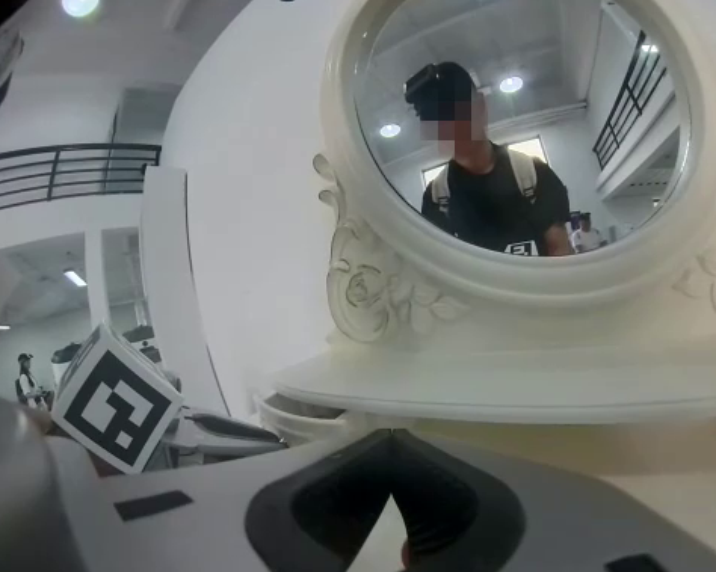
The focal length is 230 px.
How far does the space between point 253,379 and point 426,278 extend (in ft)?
2.509

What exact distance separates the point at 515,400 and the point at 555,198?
0.208 meters

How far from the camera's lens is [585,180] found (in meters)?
0.159

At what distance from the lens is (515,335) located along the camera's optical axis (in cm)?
20.2

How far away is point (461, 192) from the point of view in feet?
0.789

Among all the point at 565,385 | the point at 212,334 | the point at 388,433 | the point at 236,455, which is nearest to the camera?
the point at 388,433

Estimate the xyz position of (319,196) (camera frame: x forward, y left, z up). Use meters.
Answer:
(0.358, 0.062, 0.141)

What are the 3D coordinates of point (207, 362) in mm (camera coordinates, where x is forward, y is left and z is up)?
(1175, 877, -413)

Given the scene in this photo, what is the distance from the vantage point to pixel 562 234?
175mm

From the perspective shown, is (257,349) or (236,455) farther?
(257,349)

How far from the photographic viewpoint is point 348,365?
29.7 centimetres

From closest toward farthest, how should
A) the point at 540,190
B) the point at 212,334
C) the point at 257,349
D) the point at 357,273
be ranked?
1. the point at 540,190
2. the point at 357,273
3. the point at 257,349
4. the point at 212,334

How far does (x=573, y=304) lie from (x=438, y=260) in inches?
5.69

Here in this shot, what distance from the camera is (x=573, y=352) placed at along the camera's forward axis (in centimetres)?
16.0

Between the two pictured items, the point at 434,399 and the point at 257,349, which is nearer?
the point at 434,399

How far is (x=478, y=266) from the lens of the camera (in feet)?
0.695

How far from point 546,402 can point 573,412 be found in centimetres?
1.9

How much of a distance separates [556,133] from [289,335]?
59.5 centimetres

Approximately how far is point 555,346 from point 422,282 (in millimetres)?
168

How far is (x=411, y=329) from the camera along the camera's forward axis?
11.29 inches

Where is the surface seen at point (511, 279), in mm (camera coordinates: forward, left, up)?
(191, -147, 9)

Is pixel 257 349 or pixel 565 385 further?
pixel 257 349

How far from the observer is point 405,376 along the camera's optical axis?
0.723ft
